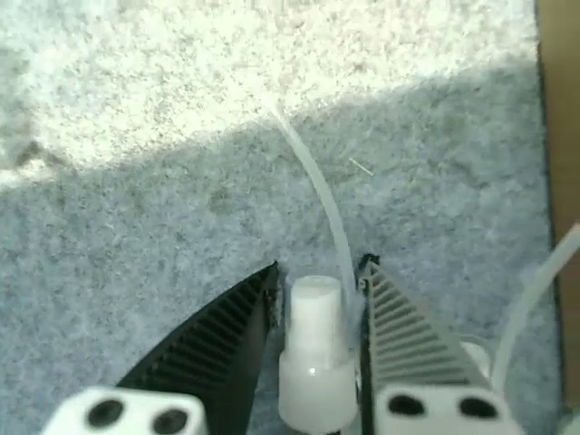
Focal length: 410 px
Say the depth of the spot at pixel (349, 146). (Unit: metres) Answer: 0.108
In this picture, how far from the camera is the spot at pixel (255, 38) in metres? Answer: 0.104
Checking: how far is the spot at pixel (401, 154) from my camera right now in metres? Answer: 0.107
